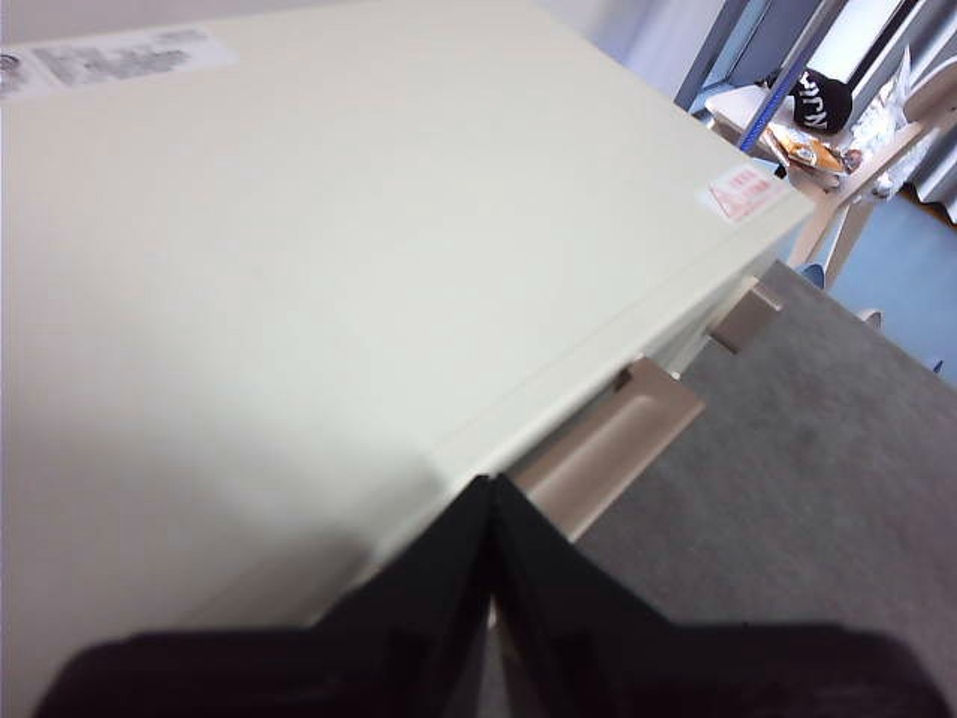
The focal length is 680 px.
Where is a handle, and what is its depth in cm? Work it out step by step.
Location: (583, 471)
Edge pixels: (583, 418), (638, 473)
Apparent size = √((638 - 583)² + (473 - 418)²) = 78 px
Actual size ≈ 2.2 cm
Distance from the camera = focal length × actual size / apparent size = 680 × 2.2 / 78 = 19.2 cm
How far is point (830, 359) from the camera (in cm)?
59.1
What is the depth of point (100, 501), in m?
0.14
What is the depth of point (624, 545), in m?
0.41
